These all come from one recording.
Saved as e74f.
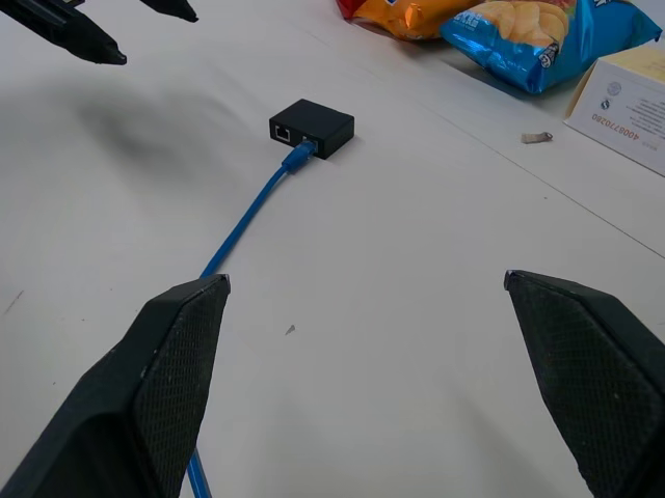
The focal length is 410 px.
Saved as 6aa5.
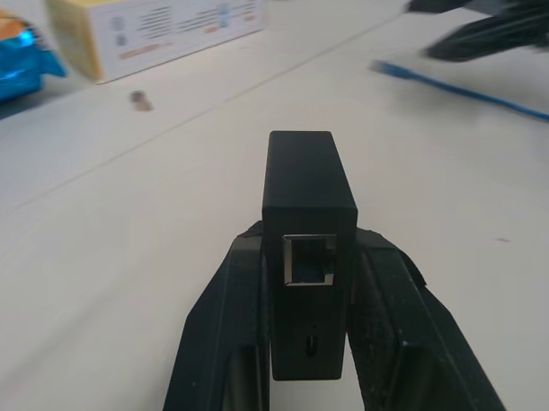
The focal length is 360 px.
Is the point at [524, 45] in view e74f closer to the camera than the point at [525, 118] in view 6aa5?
Nope
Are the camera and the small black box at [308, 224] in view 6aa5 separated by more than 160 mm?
Nope
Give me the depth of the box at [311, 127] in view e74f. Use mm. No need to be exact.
322
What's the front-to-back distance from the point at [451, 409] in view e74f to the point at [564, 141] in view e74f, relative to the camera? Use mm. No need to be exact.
193
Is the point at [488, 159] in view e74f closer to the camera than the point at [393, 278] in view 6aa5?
Nope
